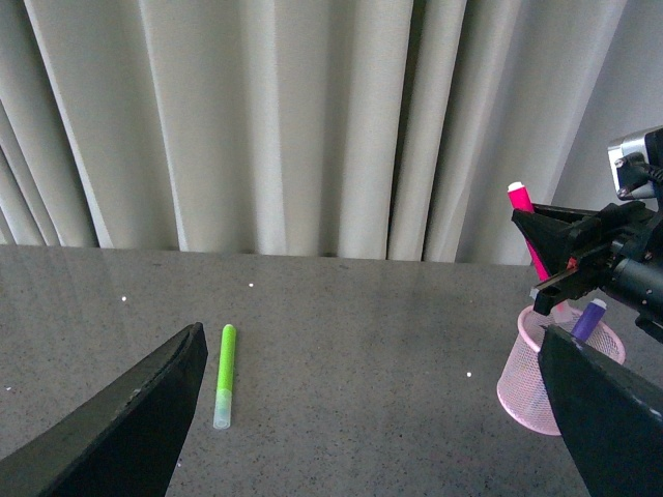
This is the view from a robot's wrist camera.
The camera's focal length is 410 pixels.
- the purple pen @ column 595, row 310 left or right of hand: right
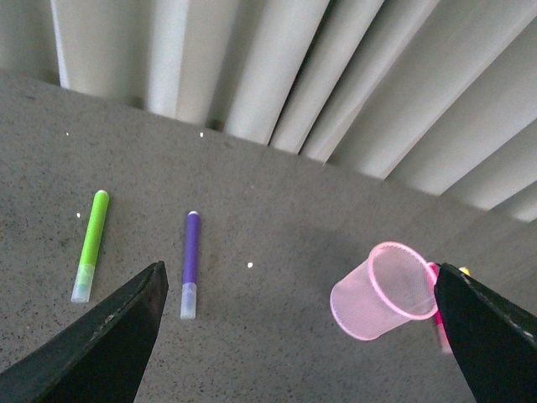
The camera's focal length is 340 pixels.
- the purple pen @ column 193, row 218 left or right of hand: left
